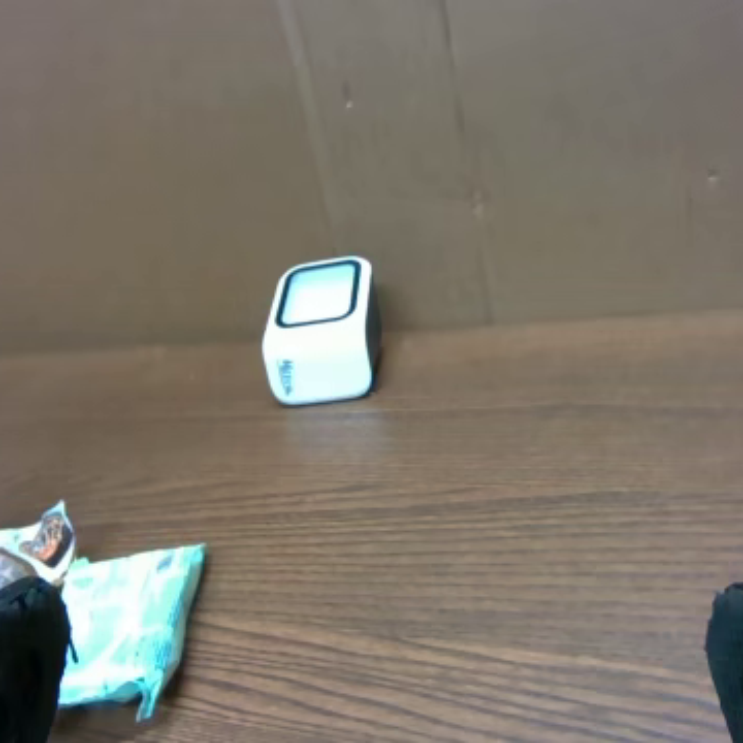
my fingertips and the green wipes pack at <131, 595>, less than 60 cm apart?
Answer: Yep
